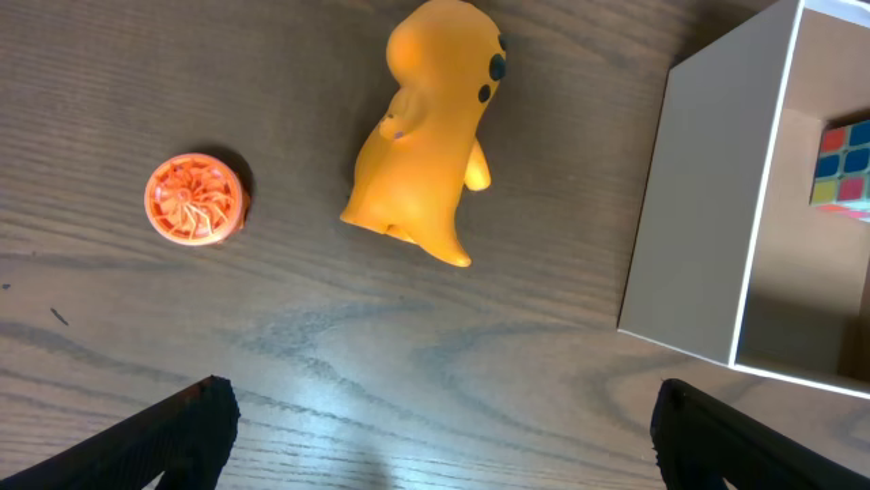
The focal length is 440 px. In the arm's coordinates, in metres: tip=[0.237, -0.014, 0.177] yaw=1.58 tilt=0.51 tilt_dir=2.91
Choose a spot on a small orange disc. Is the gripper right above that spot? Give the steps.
Small orange disc: at (195, 192)
Spot straight below the gripper: (397, 309)
Offset right in the image ≈ -0.115 m
Offset up in the image ≈ 0.068 m
Image right, in the arm's axes = (cos(yaw), sin(yaw)) = (cos(1.58), sin(1.58)) = (-0.009, 1.000)
Image up, in the arm's axes = (-sin(yaw), cos(yaw)) = (-1.000, -0.009)
Move = offset right × image right + offset up × image up = -0.115 × (-0.009, 1.000) + 0.068 × (-1.000, -0.009) = (-0.067, -0.116) m
Goal = tip + move = (0.237, -0.014) + (-0.067, -0.116) = (0.170, -0.130) m
Length of the move = √((-0.067)² + (-0.116)²) = 0.134 m
Lined up (within 0.02 m)? 0.134 ≥ 0.02, so no
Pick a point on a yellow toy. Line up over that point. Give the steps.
Yellow toy: at (422, 155)
Spot straight below the gripper: (397, 309)
Offset right in the image ≈ 0.008 m
Offset up in the image ≈ 0.084 m
Image right, in the arm's axes = (cos(yaw), sin(yaw)) = (cos(1.58), sin(1.58)) = (-0.009, 1.000)
Image up, in the arm's axes = (-sin(yaw), cos(yaw)) = (-1.000, -0.009)
Move = offset right × image right + offset up × image up = 0.008 × (-0.009, 1.000) + 0.084 × (-1.000, -0.009) = (-0.084, 0.007) m
Goal = tip + move = (0.237, -0.014) + (-0.084, 0.007) = (0.153, -0.007) m
Length of the move = √((-0.084)² + 0.007²) = 0.084 m
Already lined up (within 0.02 m)? 0.084 ≥ 0.02, so no
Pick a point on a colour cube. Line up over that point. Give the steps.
Colour cube: at (840, 185)
Spot straight below the gripper: (397, 309)
Offset right in the image ≈ 0.296 m
Offset up in the image ≈ 0.086 m
Image right, in the arm's axes = (cos(yaw), sin(yaw)) = (cos(1.58), sin(1.58)) = (-0.009, 1.000)
Image up, in the arm's axes = (-sin(yaw), cos(yaw)) = (-1.000, -0.009)
Move = offset right × image right + offset up × image up = 0.296 × (-0.009, 1.000) + 0.086 × (-1.000, -0.009) = (-0.089, 0.295) m
Goal = tip + move = (0.237, -0.014) + (-0.089, 0.295) = (0.148, 0.281) m
Length of the move = √((-0.089)² + 0.295²) = 0.308 m
Already lined up (within 0.02 m)? 0.308 ≥ 0.02, so no
